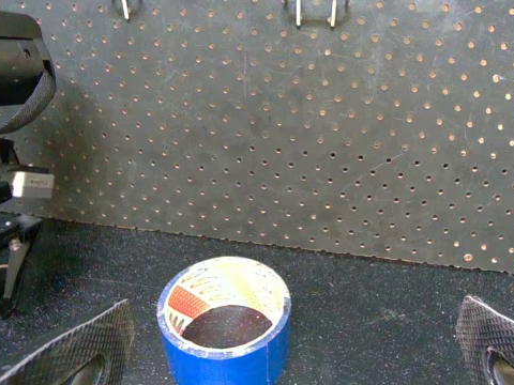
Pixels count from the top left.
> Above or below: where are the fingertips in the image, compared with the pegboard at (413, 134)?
The fingertips appear below the pegboard at (413, 134) in the image.
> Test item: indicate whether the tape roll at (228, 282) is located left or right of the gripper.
It's left for the tape roll at (228, 282).
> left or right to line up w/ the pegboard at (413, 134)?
Going by the photo, right.
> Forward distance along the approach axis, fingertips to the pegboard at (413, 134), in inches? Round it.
Around 9 inches to go.
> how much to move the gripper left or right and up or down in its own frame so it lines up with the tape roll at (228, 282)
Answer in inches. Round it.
Move the gripper 2 inches left and 5 inches down.
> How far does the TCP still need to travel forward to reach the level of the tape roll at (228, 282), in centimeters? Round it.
I'd say 14 centimeters.
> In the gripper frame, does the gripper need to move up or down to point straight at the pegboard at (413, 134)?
For pointing at the pegboard at (413, 134), the required vertical shift in the gripper's own frame is down.
